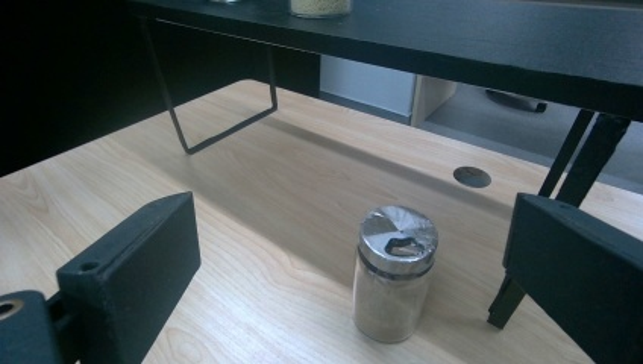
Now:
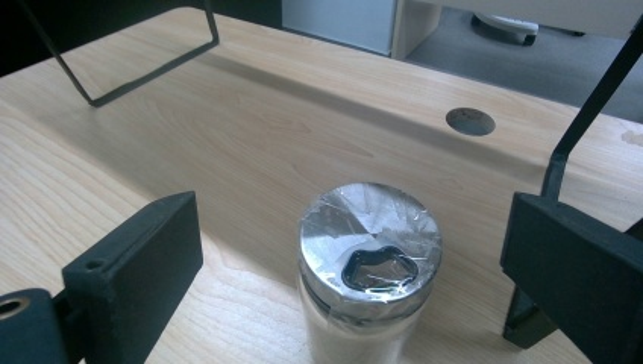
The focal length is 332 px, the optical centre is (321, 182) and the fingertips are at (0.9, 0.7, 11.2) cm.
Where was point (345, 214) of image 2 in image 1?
[385, 220]
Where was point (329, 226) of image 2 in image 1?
[376, 226]
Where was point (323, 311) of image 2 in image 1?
[372, 273]
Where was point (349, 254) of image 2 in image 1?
[388, 239]
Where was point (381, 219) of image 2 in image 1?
[405, 223]
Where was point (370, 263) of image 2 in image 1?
[399, 245]
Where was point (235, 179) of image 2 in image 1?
[297, 210]
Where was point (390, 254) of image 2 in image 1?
[410, 241]
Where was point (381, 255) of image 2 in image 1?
[405, 241]
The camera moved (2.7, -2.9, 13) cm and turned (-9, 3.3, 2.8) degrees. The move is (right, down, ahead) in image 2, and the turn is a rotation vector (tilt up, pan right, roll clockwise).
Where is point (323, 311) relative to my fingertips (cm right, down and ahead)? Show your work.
Same point in image 1: (372, 273)
Lens distortion: small
Corrected for the turn = (372, 273) rotated by (9, -3.3, -2.8) degrees = (354, 216)
Parallax in y = 216 - 311 = -95 px
Pixels from centre = 216 - 182 = 34 px
Depth = (focal length * move down - pixels from centre * move ahead) / parallax = (332 * (-2.9) - 34 * 13) / (-95) = (-962.8 - 442) / (-95) = -1404.8 / (-95) = 14.8 cm
Right of the camera = (x - centre x) * depth / focal length = (323 - 321) * 14.8 / 332 = 0.1 cm
Down from the camera = (y - centre y) * depth / focal length = (311 - 182) * 14.8 / 332 = 5.8 cm
From the fingertips = (right, down, depth) - fingertips = (0.1, 5.8, 14.8) - (0.9, 0.7, 11.2) = (-0.8, 5.1, 3.6) cm
Would the fingertips close on that exact spot? no
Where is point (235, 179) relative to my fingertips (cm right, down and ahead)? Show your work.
Same point in image 1: (297, 210)
Lens distortion: small
Corrected for the turn = (297, 210) rotated by (9, -3.3, -2.8) degrees = (278, 159)
Parallax in x = 278 - 235 = 43 px
Pixels from centre = 278 - 321 = -43 px
Depth = (focal length * move right - pixels from centre * move ahead) / parallax = (332 * 2.7 - (-43) * 13) / 43 = (896.4 - (-559)) / 43 = 1455.4 / 43 = 33.8 cm
Right of the camera = (x - centre x) * depth / focal length = (235 - 321) * 33.8 / 332 = -8.8 cm
Down from the camera = (y - centre y) * depth / focal length = (179 - 182) * 33.8 / 332 = -0.3 cm
From the fingertips = (right, down, depth) - fingertips = (-8.8, -0.3, 33.8) - (0.9, 0.7, 11.2) = (-9.7, -1.0, 22.6) cm
Would the fingertips close on that exact spot? no
